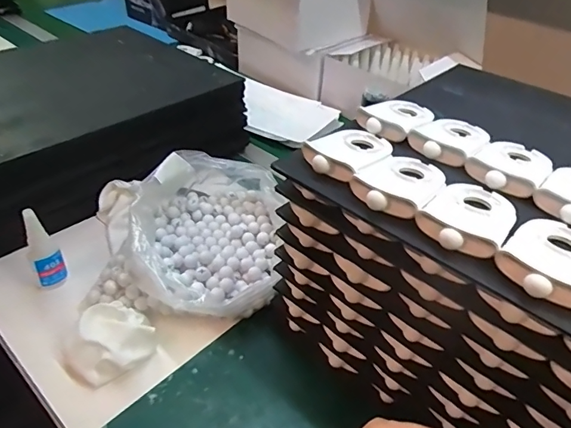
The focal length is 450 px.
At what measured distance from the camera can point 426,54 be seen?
0.917m

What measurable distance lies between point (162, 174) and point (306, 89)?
0.857 meters

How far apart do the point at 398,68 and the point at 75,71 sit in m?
0.605

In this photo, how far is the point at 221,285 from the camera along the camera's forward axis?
50.5cm

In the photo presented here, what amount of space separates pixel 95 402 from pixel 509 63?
1.710m

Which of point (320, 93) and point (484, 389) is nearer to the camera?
point (484, 389)

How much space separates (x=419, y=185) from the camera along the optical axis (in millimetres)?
355

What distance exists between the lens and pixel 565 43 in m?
1.527

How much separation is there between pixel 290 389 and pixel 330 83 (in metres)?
0.650

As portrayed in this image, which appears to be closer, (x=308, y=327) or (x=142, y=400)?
(x=142, y=400)

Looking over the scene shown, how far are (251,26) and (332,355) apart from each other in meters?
0.809

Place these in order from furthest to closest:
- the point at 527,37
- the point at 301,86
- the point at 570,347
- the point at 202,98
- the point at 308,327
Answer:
the point at 527,37, the point at 301,86, the point at 202,98, the point at 308,327, the point at 570,347

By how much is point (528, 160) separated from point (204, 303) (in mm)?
342

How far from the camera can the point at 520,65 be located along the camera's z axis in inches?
64.83

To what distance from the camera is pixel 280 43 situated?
1125 mm

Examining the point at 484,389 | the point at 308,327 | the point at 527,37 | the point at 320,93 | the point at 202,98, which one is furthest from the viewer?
the point at 527,37

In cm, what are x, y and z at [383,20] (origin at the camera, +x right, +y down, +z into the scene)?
(20.4, -40.4, 94.1)

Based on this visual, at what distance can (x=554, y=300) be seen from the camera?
0.278 m

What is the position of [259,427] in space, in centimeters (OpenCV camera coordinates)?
(-2.5, 20.3, 42.8)

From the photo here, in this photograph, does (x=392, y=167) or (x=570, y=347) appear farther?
(x=392, y=167)

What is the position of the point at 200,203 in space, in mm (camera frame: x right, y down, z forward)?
(-118, -14, 625)

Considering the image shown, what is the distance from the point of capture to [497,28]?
156.6cm

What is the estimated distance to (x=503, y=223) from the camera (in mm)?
327
